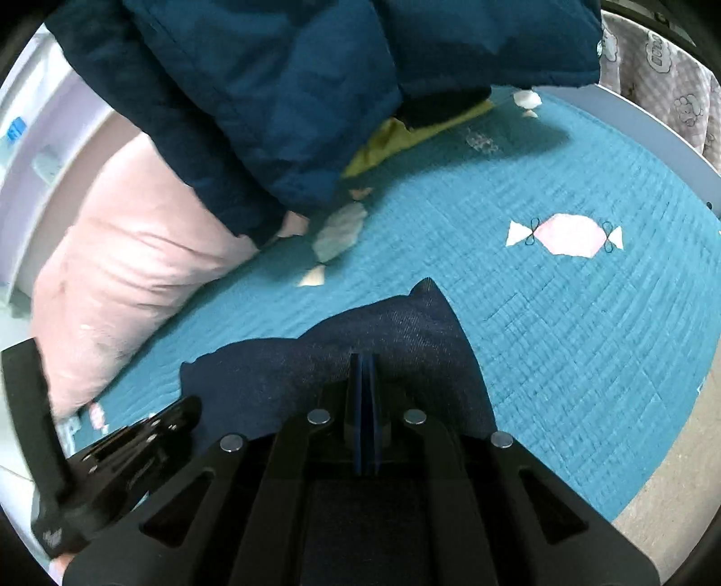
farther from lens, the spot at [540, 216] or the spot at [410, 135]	The spot at [410, 135]
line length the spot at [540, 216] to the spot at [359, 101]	25.2 cm
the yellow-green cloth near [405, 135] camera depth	39.2 cm
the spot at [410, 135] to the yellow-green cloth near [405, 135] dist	1.0 cm
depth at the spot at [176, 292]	34.7 cm
